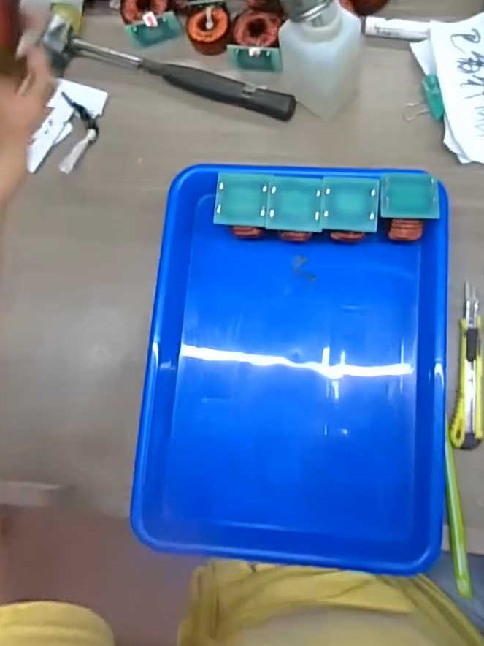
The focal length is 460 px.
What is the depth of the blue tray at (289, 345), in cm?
38.9
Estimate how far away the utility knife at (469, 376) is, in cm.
39.1
